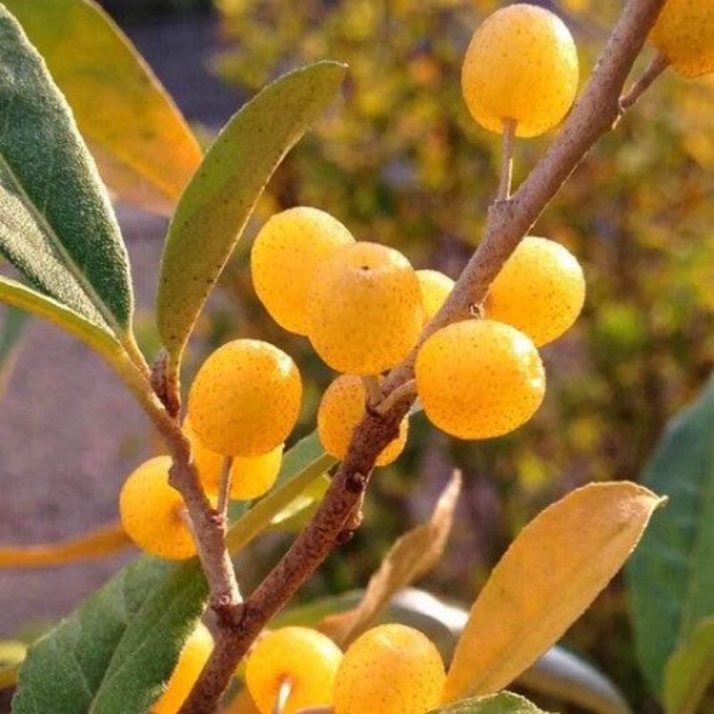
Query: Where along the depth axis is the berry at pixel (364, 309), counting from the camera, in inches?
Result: Roughly 5 in from the viewpoint.
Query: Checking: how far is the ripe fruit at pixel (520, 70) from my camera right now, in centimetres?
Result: The camera is 12 cm from the ripe fruit at pixel (520, 70).
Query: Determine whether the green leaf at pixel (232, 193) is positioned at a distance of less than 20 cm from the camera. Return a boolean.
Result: True
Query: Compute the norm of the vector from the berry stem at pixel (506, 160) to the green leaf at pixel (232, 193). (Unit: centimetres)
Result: Best guess: 2 cm.
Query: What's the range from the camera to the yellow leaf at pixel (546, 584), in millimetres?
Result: Depth: 134 mm.
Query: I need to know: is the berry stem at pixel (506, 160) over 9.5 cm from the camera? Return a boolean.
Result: True
